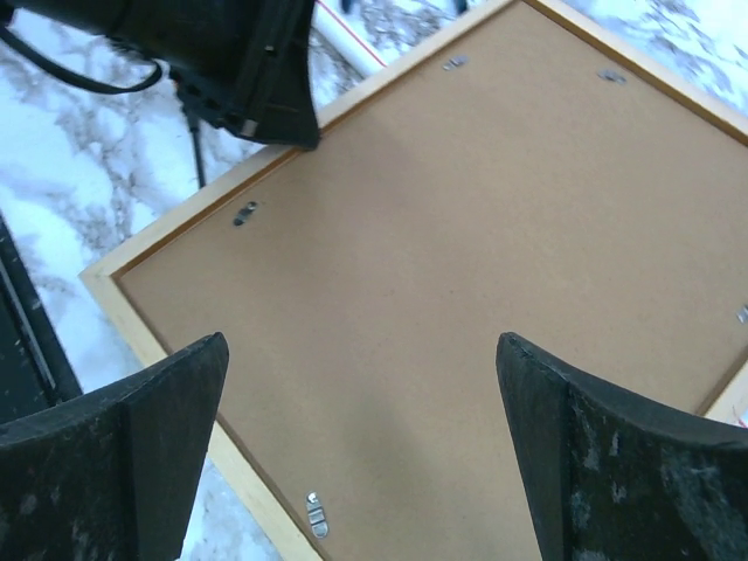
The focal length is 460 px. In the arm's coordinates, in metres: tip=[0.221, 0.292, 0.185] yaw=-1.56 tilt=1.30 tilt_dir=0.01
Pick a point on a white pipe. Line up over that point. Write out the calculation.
White pipe: pixel (354, 49)
Going straight down, the gripper lands at: (369, 411)
Offset right in the picture: about -0.012 m
Offset up in the picture: about 0.311 m
Picture right, in the arm's axes = (cos(yaw), sin(yaw)) = (cos(-1.56), sin(-1.56)) = (0.011, -1.000)
Picture up, in the arm's axes = (-sin(yaw), cos(yaw)) = (1.000, 0.011)
Move = offset right * picture right + offset up * picture up = -0.012 * (0.011, -1.000) + 0.311 * (1.000, 0.011) = (0.311, 0.015) m
Goal = tip + move = (0.221, 0.292) + (0.311, 0.015) = (0.532, 0.307) m
Distance to move = sqrt(0.311^2 + 0.015^2) = 0.311 m
Lined up before the move (within 0.02 m)? 0.311 >= 0.02, so no
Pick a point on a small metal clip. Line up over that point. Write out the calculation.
Small metal clip: pixel (316, 513)
Going straight down, the gripper lands at: (369, 411)
Offset right in the picture: about -0.029 m
Offset up in the picture: about -0.055 m
Picture right, in the arm's axes = (cos(yaw), sin(yaw)) = (cos(-1.56), sin(-1.56)) = (0.011, -1.000)
Picture up, in the arm's axes = (-sin(yaw), cos(yaw)) = (1.000, 0.011)
Move = offset right * picture right + offset up * picture up = -0.029 * (0.011, -1.000) + (-0.055) * (1.000, 0.011) = (-0.055, 0.028) m
Goal = tip + move = (0.221, 0.292) + (-0.055, 0.028) = (0.166, 0.320) m
Distance to move = sqrt((-0.055)^2 + 0.028^2) = 0.062 m
Lined up before the move (within 0.02 m)? 0.062 >= 0.02, so no
